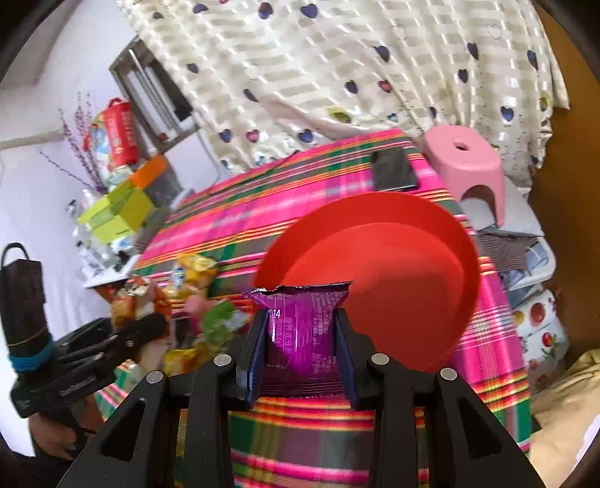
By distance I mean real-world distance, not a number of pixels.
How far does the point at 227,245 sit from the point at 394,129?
0.512 meters

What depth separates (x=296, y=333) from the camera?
10.4cm

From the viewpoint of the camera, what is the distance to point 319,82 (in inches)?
20.04

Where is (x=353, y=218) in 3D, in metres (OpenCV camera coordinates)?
(0.069, -0.047, 0.288)

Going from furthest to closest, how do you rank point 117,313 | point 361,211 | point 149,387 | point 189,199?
1. point 189,199
2. point 361,211
3. point 117,313
4. point 149,387

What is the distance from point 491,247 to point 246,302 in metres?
0.582

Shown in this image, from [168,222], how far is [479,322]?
818 mm

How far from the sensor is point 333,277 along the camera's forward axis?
261 mm

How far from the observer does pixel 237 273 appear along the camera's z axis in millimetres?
343

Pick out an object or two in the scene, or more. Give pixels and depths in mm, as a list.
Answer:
- pink stool [465,161]: 396 mm
- black phone [394,169]: 359 mm
- small purple snack packet [300,326]: 105 mm

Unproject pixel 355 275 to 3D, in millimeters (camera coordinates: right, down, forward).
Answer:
(63, 22, 252)

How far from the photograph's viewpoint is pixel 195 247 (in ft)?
1.505

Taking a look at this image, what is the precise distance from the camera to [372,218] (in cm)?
28.2

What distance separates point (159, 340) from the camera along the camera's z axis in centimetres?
15.2

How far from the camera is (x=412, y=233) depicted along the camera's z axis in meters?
0.251

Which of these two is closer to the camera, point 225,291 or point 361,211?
point 361,211

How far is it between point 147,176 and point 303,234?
0.786 metres

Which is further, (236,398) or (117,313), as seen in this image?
(117,313)
